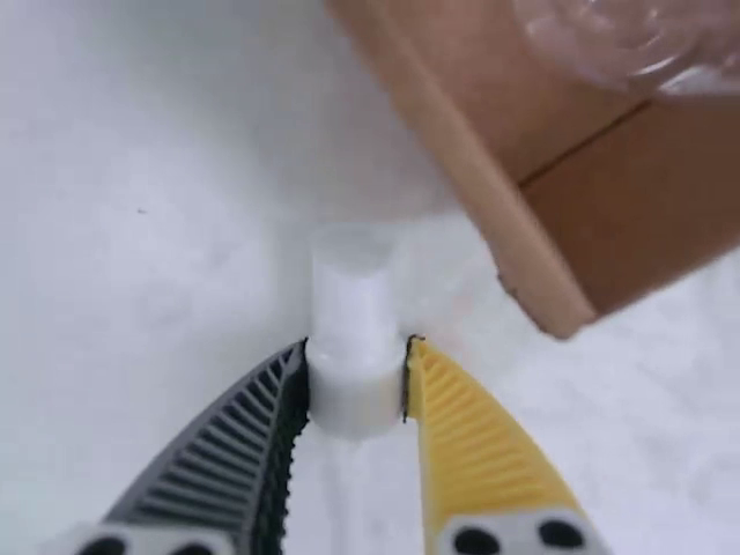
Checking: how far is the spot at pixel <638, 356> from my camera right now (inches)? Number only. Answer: 5.2
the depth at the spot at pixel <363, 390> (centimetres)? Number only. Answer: 11.5
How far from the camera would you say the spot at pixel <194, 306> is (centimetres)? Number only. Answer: 12.7
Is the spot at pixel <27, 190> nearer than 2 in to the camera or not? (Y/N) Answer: N
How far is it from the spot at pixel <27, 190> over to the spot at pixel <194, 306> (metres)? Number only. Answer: 0.044
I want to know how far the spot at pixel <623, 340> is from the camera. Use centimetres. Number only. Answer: 13.1
